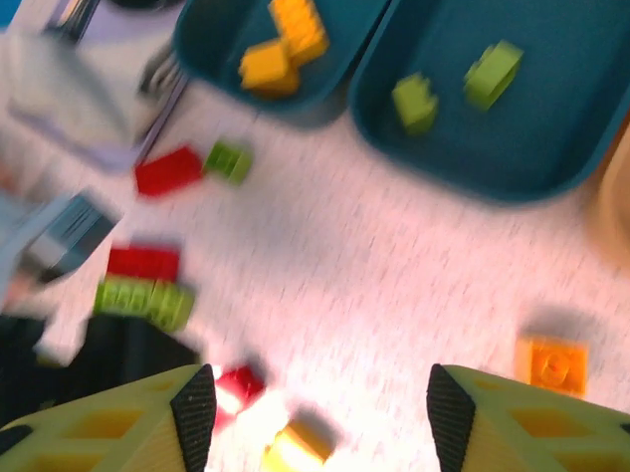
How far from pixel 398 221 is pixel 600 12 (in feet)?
0.721

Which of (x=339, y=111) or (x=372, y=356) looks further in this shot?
(x=339, y=111)

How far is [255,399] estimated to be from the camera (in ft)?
1.022

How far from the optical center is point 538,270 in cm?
28.1

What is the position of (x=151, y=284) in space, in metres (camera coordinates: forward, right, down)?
(0.353, -0.148, 0.044)

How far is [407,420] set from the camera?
288 mm

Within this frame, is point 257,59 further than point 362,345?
Yes

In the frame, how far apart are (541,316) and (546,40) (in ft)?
0.702

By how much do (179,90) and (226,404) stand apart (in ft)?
0.988

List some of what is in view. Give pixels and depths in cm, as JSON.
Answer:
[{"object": "tabletop", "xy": [394, 266], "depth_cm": 31.1}]

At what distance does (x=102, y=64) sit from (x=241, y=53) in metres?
0.160

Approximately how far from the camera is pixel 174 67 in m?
0.378

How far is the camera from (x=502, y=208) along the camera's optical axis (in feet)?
0.968

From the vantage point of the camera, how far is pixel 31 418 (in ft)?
0.216

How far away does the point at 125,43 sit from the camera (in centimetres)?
41.2

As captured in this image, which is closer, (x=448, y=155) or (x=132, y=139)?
(x=448, y=155)

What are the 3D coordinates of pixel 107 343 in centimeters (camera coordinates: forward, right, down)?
(15.3, -8.2, 4.3)

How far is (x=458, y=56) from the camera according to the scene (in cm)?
32.2
